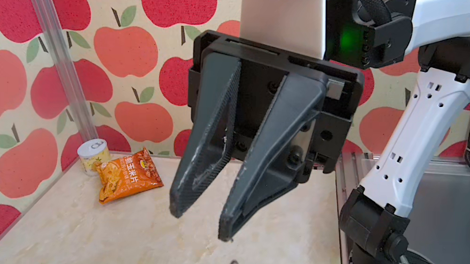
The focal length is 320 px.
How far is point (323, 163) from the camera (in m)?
0.193
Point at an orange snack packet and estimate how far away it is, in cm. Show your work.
Position in the image: (131, 175)
Opposite edges: (121, 157), (131, 194)
Span in the image = √((131 - 121)² + (194 - 157)²) = 38 px
Actual span ≈ 9.7 cm
Distance from the camera = focal length · actual span / span in the image = 320 · 9.7 / 38 = 81.7 cm
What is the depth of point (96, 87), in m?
0.918
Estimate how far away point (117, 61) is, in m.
0.857
